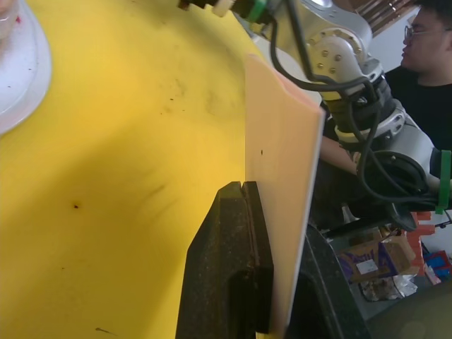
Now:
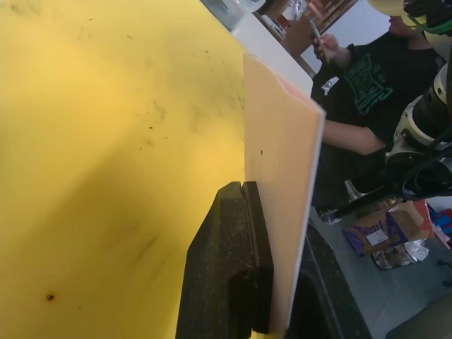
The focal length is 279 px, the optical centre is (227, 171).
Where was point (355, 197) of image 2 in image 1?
[350, 221]
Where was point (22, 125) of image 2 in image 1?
[69, 71]
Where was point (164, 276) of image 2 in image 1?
[168, 218]
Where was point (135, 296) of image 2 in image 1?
[142, 226]
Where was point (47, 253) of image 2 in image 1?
[77, 172]
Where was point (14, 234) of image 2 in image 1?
[54, 150]
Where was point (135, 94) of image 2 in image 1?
[161, 69]
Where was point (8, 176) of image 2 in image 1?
[54, 107]
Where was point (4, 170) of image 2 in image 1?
[52, 101]
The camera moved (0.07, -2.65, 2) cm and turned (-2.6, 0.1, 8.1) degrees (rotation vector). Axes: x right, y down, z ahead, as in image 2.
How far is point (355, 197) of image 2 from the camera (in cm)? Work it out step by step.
In image 1: (350, 221)
Lens distortion: small
With the camera's turn undone = (350, 221) rotated by (2.6, -0.1, -8.1) degrees = (354, 190)
Parallax in y = 190 - 197 = -7 px, too small to triangulate
Depth: about 111.9 cm
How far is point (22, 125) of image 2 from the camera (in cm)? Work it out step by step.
In image 1: (69, 71)
Lens distortion: small
With the camera's turn undone = (69, 71) rotated by (2.6, -0.1, -8.1) degrees = (52, 80)
Parallax in y = 80 - 125 = -45 px
Pixels from centre = 80 - 171 = -91 px
Depth = (focal length * move down - pixels from centre * move ahead) / parallax = (279 * (-2.65) - (-91) * 2) / (-45) = (-739.35 - (-182)) / (-45) = -557.35 / (-45) = 12.4 cm
